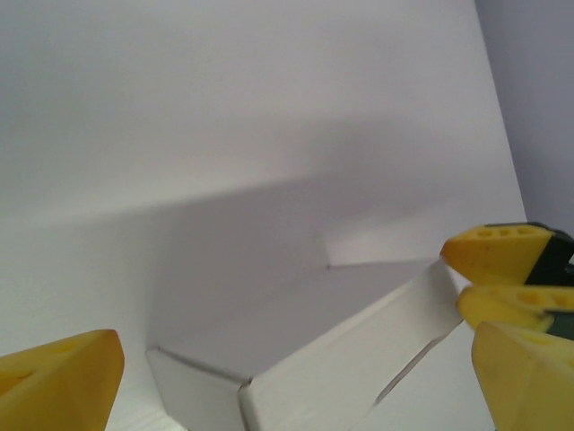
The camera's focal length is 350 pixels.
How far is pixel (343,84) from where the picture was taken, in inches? Roughly 13.3 inches
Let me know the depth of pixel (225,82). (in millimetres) Roughly 250 millimetres
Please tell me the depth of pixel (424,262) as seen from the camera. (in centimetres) Roughly 21.3 centimetres
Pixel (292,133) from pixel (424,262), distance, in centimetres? Roughly 14.3 centimetres
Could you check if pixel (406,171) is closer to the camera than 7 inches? No
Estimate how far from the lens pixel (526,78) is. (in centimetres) Roughly 59.9 centimetres
